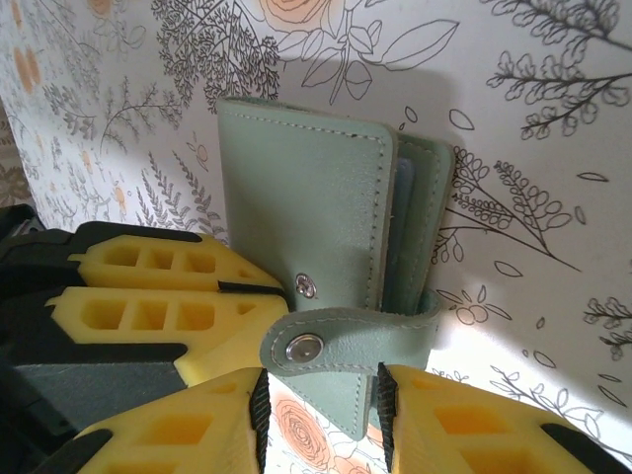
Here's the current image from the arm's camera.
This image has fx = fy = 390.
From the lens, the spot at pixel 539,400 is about 9.6 cm away.
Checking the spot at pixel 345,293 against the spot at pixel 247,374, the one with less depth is the spot at pixel 247,374.
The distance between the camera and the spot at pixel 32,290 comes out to 11.2 cm.
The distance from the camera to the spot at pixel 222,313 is 11.0 cm.
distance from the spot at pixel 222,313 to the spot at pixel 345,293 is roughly 3.5 cm
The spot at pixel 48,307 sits 9.9 cm from the camera.
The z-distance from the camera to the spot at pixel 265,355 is 9.5 cm.
